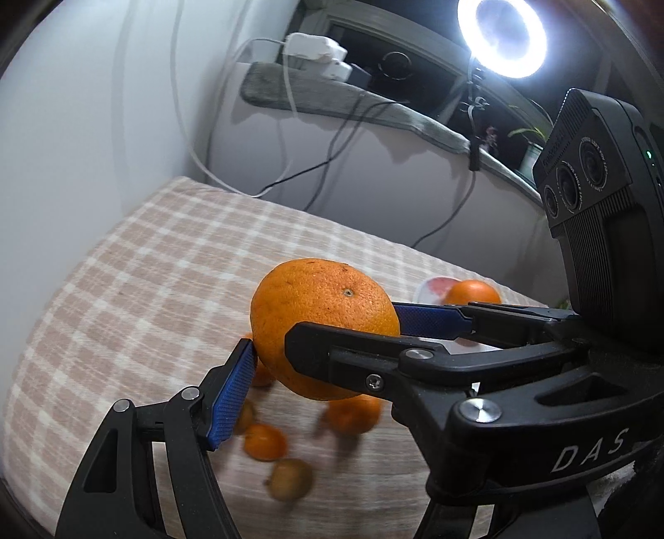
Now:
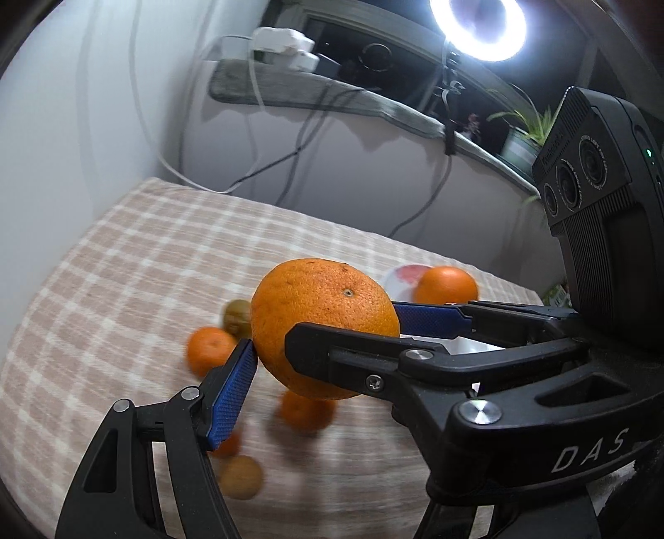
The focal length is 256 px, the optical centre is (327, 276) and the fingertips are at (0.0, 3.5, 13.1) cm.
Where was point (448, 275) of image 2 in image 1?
[475, 288]
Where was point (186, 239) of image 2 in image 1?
[223, 241]
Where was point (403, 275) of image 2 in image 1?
[433, 287]
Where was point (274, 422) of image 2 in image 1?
[320, 425]
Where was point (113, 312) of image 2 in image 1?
[148, 313]
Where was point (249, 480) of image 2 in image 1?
[297, 482]
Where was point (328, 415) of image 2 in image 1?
[372, 419]
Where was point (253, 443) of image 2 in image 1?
[300, 445]
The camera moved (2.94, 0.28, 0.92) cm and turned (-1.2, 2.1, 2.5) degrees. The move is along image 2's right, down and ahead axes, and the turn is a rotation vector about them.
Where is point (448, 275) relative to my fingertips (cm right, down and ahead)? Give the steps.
In image 1: (475, 288)
Lens distortion: too large to triangulate
Depth by eye ≈ 24.2 cm
Right of the camera ≈ 12.5 cm
Down from the camera ≈ -0.1 cm
Offset = (right, down, depth) - fingertips = (12.5, -0.1, 24.2) - (0.0, 3.5, 13.1) = (12.5, -3.6, 11.1) cm
Between the fingers? no
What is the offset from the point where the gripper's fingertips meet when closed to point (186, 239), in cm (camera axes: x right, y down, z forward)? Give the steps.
In image 1: (223, 241)
Lens distortion: too large to triangulate
Depth by eye ≈ 24.9 cm
Right of the camera ≈ -15.4 cm
Down from the camera ≈ -4.1 cm
Offset = (right, down, depth) - fingertips = (-15.4, -4.1, 24.9) - (0.0, 3.5, 13.1) = (-15.4, -7.6, 11.8) cm
Between the fingers? no
